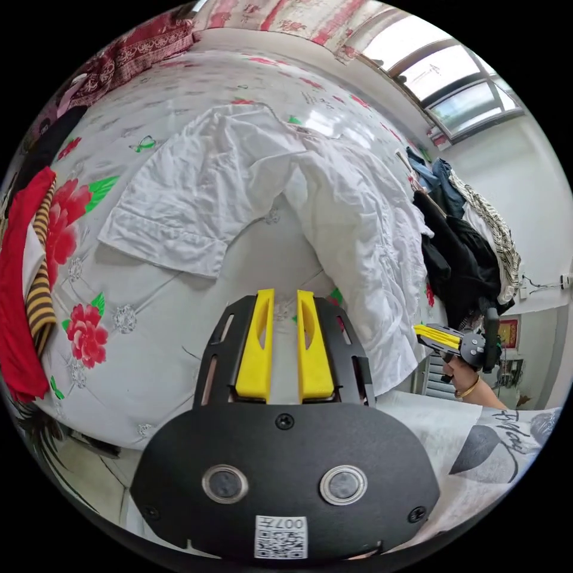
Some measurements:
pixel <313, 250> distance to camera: 25.2 cm.
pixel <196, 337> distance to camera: 16.9 cm.
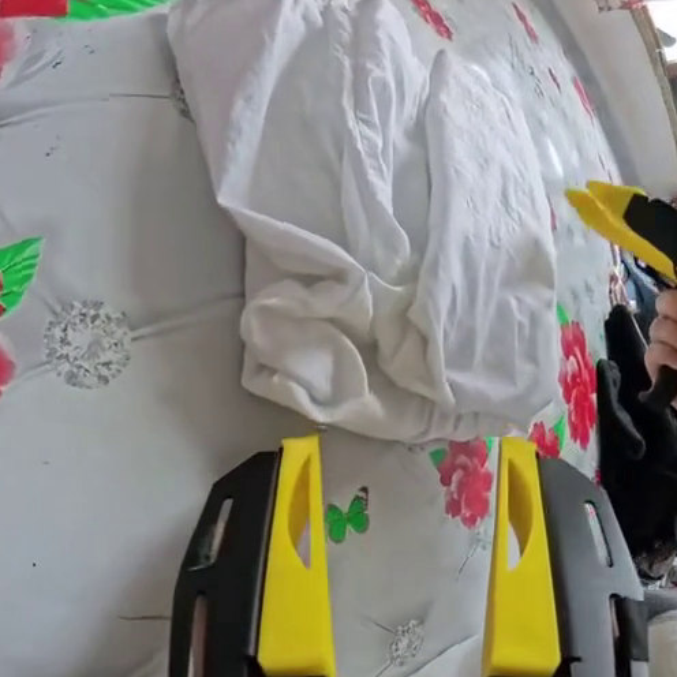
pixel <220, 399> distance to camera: 16.7 cm.
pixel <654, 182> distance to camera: 160.8 cm.
